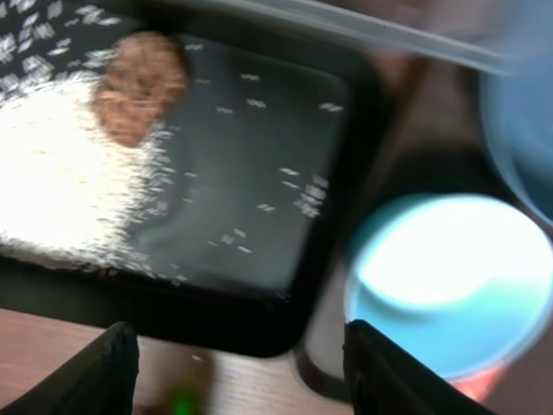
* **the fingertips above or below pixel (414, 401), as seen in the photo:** above
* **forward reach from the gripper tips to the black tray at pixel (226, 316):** 13 cm
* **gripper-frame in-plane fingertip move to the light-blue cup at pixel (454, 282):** right: 15 cm and down: 9 cm
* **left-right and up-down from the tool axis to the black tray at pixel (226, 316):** left: 1 cm and down: 11 cm
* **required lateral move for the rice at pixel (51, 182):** left
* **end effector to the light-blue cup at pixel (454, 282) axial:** 14 cm
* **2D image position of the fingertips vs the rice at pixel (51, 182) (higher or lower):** lower
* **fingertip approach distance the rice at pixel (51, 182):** 15 cm
